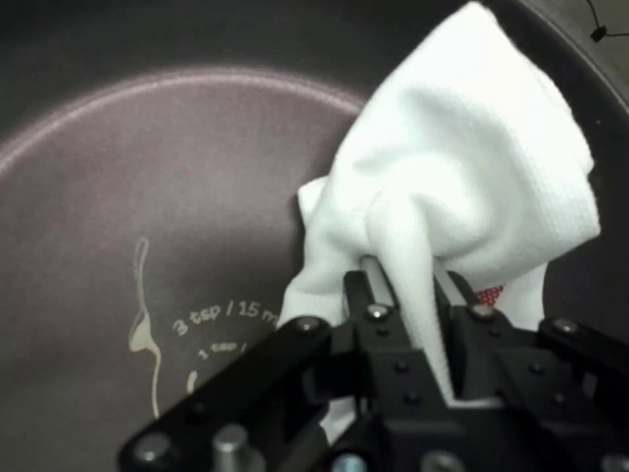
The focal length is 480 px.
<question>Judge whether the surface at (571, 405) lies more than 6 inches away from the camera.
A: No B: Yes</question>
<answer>A: No</answer>
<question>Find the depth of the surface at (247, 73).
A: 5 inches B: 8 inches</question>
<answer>B: 8 inches</answer>
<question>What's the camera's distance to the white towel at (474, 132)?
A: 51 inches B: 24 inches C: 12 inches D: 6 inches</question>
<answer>D: 6 inches</answer>
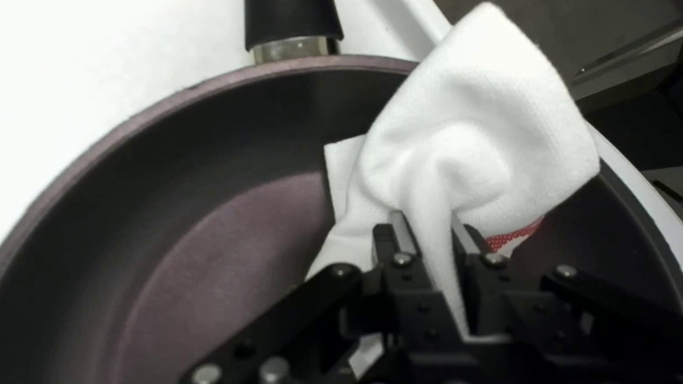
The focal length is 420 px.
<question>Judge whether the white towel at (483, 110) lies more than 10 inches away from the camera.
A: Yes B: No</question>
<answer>B: No</answer>
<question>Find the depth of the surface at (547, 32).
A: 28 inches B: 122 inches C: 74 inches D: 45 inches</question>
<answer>D: 45 inches</answer>
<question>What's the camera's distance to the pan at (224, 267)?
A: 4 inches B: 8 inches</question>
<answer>B: 8 inches</answer>
